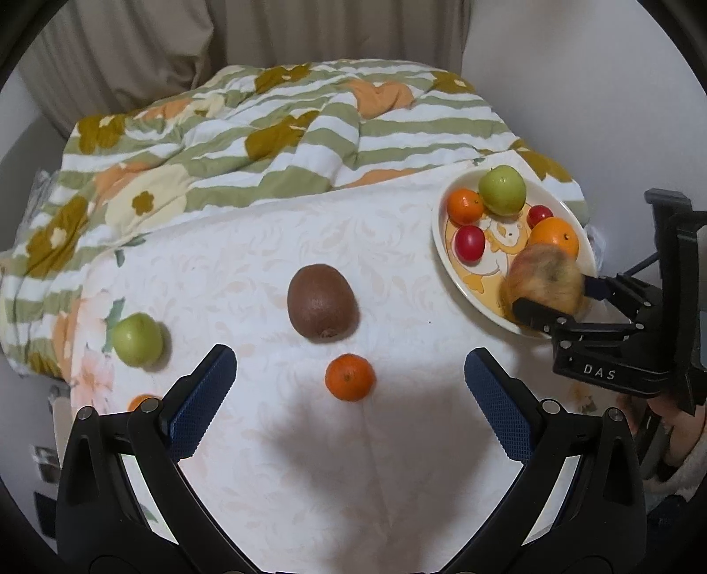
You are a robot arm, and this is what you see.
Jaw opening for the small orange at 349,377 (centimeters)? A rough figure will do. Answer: 4 cm.
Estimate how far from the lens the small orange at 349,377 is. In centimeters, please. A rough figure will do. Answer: 18 cm.
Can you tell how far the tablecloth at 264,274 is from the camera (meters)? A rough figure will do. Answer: 0.25 m.
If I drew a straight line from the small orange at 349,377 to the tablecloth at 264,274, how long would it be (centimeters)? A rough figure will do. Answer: 13 cm.
